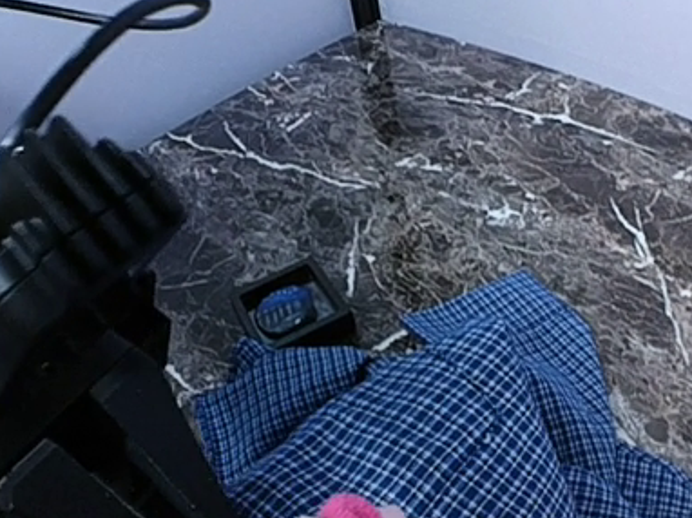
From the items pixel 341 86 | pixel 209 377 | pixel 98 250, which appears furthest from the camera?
pixel 341 86

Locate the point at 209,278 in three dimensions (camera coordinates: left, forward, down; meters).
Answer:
(0.110, 0.494, 0.015)

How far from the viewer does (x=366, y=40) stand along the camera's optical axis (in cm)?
79.2

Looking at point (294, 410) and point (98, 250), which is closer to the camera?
point (98, 250)

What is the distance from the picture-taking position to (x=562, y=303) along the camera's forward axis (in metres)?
0.40

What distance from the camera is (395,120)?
0.62 metres

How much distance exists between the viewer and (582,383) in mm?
349

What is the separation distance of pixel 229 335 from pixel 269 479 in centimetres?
24.3

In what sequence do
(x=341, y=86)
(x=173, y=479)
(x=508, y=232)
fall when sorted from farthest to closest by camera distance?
(x=341, y=86), (x=508, y=232), (x=173, y=479)

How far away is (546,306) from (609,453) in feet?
0.39

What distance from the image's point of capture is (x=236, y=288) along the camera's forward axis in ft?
1.57

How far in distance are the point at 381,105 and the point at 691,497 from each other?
19.29 inches

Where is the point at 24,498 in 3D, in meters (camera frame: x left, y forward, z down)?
(0.071, 0.117, 0.052)

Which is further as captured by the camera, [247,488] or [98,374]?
[247,488]

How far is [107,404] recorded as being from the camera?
0.14 m

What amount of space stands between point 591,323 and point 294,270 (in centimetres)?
21.5

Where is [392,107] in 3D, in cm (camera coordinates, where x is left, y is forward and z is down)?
(-4.9, 64.2, -16.0)

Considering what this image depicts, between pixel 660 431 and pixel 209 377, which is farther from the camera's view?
pixel 209 377

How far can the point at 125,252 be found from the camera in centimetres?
8.2

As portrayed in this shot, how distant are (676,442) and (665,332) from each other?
8.5 cm

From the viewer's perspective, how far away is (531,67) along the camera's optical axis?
26.07 inches

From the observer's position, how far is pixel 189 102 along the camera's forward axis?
746mm

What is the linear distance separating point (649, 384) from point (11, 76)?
654 millimetres
